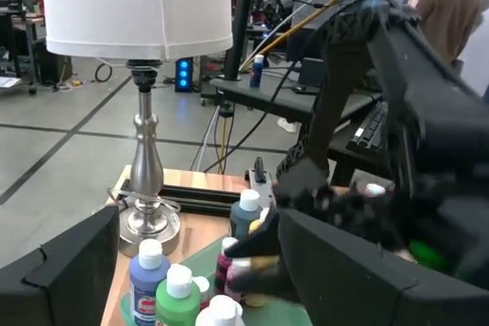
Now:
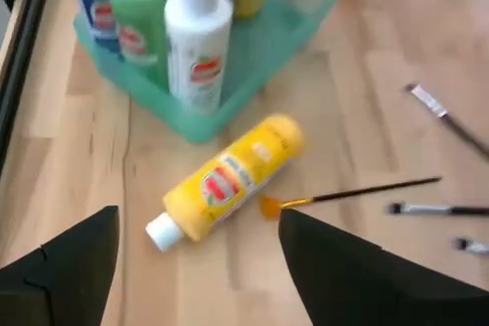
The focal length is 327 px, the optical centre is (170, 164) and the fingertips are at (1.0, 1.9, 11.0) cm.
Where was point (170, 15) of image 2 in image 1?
out of view
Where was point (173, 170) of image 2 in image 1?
out of view
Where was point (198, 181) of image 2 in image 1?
out of view
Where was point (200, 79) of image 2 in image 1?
out of view
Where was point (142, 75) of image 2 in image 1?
out of view
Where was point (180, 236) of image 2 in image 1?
out of view
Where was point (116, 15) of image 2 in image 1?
[158, 313]
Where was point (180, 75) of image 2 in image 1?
out of view
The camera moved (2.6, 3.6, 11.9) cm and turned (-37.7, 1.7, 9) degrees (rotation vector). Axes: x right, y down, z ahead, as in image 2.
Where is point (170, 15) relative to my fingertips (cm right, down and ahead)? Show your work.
Match in image 1: out of view, so can't triangulate
Depth ~ 23.2 cm
Right of the camera = (x - centre x) * depth / focal length = (170 - 170) * 23.2 / 327 = 0.0 cm
Down from the camera = (y - centre y) * depth / focal length = (15 - 164) * 23.2 / 327 = -10.6 cm
From the fingertips = (right, down, depth) - fingertips = (0.0, -10.6, 23.2) - (1.0, 1.9, 11.0) = (-1.0, -12.5, 12.2) cm
Would the fingertips close on that exact spot? no
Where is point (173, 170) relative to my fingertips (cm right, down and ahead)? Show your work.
Match in image 1: out of view, so can't triangulate
Depth ~ 33.2 cm
Right of the camera = (x - centre x) * depth / focal length = (173 - 170) * 33.2 / 327 = 0.3 cm
Down from the camera = (y - centre y) * depth / focal length = (170 - 164) * 33.2 / 327 = 0.6 cm
From the fingertips = (right, down, depth) - fingertips = (0.3, 0.6, 33.2) - (1.0, 1.9, 11.0) = (-0.7, -1.3, 22.2) cm
Would the fingertips close on that exact spot? no
